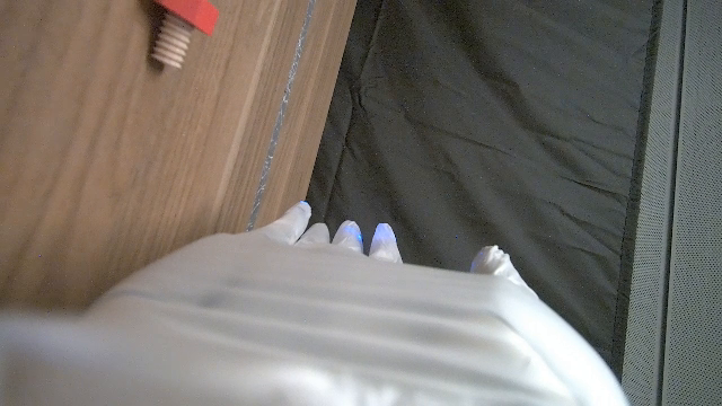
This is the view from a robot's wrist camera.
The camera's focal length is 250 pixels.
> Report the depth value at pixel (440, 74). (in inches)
About 24.5 inches.
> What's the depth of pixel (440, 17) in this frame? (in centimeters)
About 64.7 centimeters.
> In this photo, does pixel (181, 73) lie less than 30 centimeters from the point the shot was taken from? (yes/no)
Yes.
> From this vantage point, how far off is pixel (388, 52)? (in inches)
About 24.3 inches.
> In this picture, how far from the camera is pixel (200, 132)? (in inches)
About 6.6 inches.
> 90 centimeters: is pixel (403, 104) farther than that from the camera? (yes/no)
No.
